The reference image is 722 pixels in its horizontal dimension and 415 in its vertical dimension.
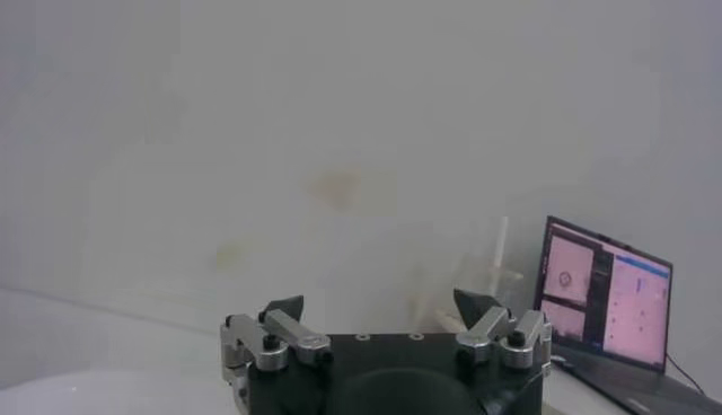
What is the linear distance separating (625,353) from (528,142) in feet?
1.633

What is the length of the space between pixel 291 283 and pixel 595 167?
29.12 inches

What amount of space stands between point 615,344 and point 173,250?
0.904 m

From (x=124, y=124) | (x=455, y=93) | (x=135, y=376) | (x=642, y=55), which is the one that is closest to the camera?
(x=135, y=376)

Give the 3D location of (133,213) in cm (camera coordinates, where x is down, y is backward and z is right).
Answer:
(-0.1, -63.2, -39.4)

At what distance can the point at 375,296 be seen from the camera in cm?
75.7

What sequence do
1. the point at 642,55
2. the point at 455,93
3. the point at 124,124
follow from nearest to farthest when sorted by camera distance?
1. the point at 124,124
2. the point at 455,93
3. the point at 642,55

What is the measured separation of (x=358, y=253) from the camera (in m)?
0.742

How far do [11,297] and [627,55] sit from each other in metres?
1.299

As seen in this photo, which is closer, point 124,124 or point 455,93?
point 124,124

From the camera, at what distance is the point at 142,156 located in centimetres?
63.2

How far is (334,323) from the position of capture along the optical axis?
738mm

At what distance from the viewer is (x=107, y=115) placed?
61.8cm

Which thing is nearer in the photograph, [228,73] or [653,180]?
[228,73]

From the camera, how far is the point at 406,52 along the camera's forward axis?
743mm

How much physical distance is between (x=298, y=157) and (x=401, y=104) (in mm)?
233

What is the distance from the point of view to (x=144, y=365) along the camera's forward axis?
50.5 centimetres

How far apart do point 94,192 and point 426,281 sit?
2.079 ft

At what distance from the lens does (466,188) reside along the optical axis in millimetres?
794

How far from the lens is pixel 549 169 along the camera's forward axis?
2.753 ft

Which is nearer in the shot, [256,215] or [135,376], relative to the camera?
[135,376]

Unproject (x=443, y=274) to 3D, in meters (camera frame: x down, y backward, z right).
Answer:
(0.128, -0.794, 0.171)

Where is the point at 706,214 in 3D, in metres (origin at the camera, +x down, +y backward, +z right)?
(0.001, -0.955, 0.890)
